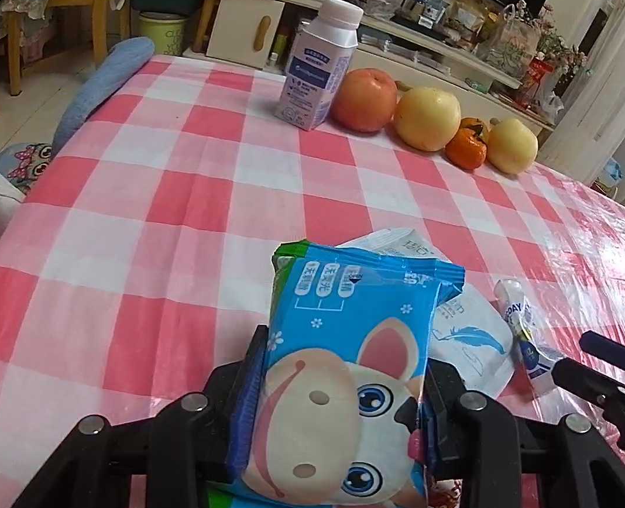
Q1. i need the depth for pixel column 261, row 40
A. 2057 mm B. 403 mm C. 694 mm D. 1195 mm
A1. D

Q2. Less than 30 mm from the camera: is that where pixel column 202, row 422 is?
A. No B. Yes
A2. A

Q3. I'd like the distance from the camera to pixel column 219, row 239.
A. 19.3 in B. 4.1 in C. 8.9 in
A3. C

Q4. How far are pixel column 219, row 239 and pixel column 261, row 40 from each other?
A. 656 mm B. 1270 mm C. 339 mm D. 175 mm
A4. B

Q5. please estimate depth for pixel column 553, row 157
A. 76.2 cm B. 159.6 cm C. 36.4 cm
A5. B

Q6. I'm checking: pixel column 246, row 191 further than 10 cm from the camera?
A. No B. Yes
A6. B

